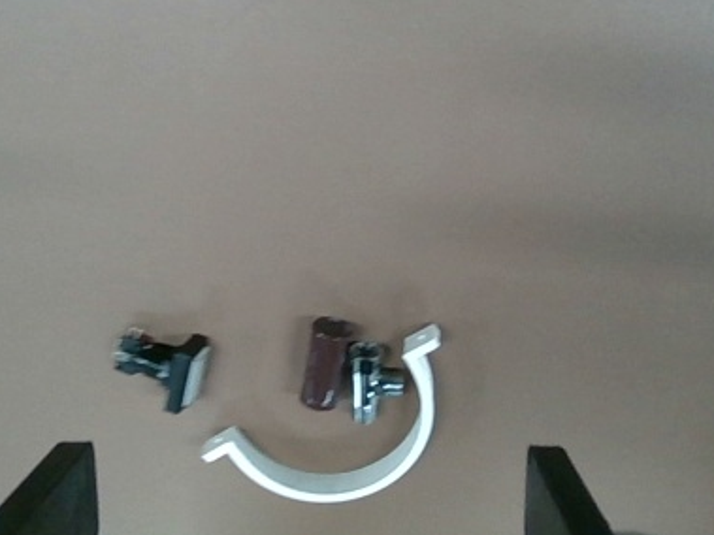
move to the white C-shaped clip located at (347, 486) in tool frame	0.3 centimeters to the right / 18.1 centimeters down / 37.3 centimeters forward
